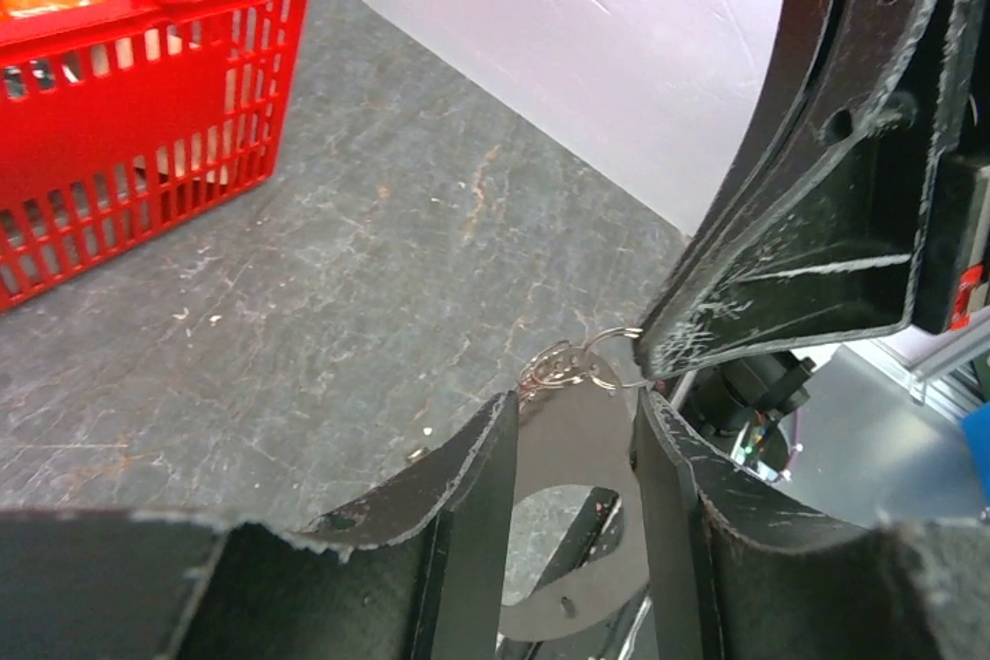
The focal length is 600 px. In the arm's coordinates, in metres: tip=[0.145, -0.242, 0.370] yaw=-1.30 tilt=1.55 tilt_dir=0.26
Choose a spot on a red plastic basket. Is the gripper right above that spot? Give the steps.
Red plastic basket: pixel (143, 83)
Spot straight below the gripper: (395, 655)
Gap right in the picture ≈ -0.244 m
Gap up in the picture ≈ 0.299 m
Picture right, in the arm's axes = (cos(yaw), sin(yaw)) = (cos(-1.30), sin(-1.30)) = (0.267, -0.964)
Picture up, in the arm's axes = (-sin(yaw), cos(yaw)) = (0.964, 0.267)
Move = gap right × picture right + gap up × picture up = -0.244 × (0.267, -0.964) + 0.299 × (0.964, 0.267) = (0.223, 0.315) m
Target = tip + move = (0.145, -0.242) + (0.223, 0.315) = (0.368, 0.073) m
Length of the move = √(0.223² + 0.315²) = 0.386 m
Lined up (within 0.02 m)? 0.386 ≥ 0.02, so no
